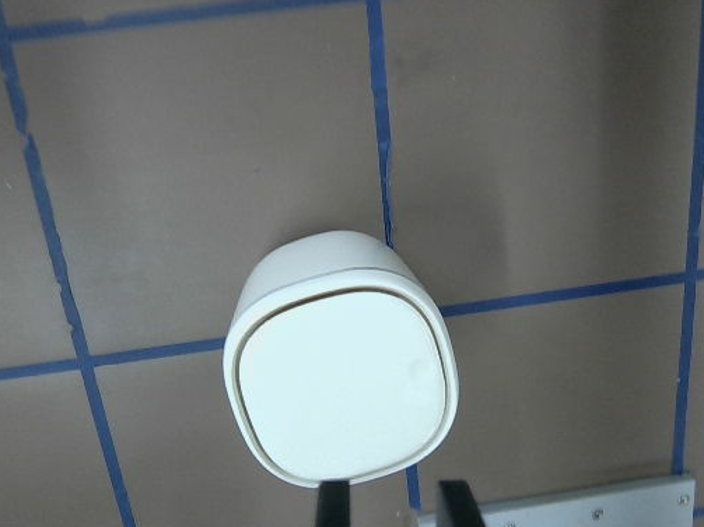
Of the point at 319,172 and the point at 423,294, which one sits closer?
the point at 423,294

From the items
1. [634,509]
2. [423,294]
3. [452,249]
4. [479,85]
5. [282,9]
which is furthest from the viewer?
[634,509]

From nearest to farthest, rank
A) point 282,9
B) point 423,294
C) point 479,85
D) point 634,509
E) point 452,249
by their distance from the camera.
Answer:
point 423,294, point 282,9, point 479,85, point 452,249, point 634,509

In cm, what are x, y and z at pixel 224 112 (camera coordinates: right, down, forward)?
(-8.8, -10.4, 44.8)

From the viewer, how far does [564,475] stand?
1.872 feet

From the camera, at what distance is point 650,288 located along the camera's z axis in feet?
1.712

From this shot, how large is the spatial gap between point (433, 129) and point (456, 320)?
152mm

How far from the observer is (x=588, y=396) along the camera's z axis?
1.794 ft

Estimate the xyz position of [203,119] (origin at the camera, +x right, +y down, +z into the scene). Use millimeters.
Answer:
(-102, -99, 448)

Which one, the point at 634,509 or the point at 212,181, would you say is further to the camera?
the point at 634,509

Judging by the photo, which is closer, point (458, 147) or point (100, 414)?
point (458, 147)

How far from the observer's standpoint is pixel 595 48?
45.9 cm

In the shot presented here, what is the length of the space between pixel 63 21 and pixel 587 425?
1.666 feet

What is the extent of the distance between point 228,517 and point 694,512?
43.0cm

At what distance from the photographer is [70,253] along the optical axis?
46.7 centimetres

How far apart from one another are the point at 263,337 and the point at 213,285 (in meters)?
0.143

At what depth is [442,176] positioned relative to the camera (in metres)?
0.477

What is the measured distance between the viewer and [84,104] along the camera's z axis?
1.432 ft

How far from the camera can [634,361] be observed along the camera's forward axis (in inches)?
21.30

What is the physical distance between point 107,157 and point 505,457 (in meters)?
0.403

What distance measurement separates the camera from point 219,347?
50.1 centimetres

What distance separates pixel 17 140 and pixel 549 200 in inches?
15.00

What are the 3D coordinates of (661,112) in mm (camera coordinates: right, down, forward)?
(227, -111, 478)
